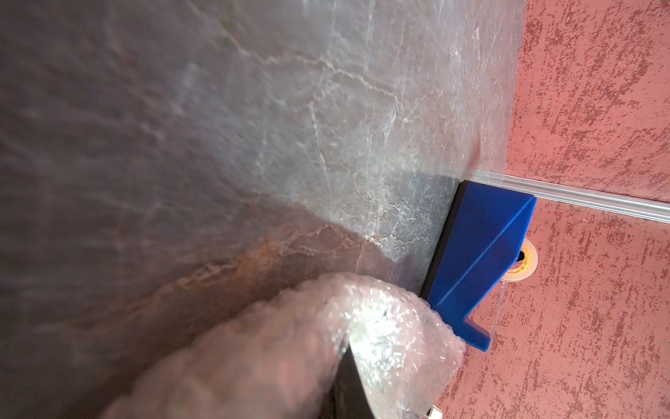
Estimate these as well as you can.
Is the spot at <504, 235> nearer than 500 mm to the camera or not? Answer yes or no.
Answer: yes
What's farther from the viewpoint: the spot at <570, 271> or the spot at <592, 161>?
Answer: the spot at <570, 271>
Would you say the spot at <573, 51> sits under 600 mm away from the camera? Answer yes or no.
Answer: yes
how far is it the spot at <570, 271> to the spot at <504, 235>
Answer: 588 mm
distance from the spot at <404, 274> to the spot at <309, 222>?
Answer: 132 mm
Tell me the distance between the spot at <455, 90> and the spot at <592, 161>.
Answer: 579 mm
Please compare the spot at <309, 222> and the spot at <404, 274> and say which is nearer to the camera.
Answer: the spot at <309, 222>
